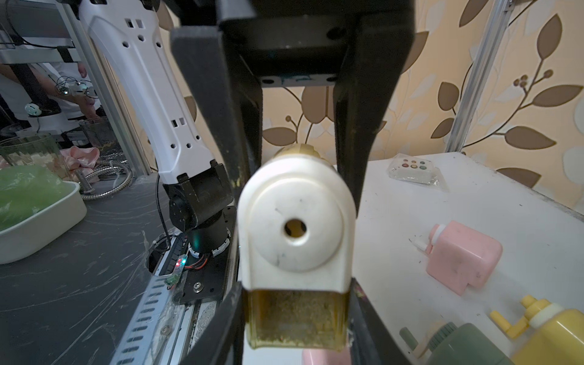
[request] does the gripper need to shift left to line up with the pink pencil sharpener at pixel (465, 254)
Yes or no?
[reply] No
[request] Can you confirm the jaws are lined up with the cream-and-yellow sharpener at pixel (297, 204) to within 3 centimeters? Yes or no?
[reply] No
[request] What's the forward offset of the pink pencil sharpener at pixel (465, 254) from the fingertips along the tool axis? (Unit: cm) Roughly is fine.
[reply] Roughly 14 centimeters
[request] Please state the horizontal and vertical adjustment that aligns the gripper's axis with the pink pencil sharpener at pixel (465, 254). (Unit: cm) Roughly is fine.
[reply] Right by 22 centimeters / down by 12 centimeters
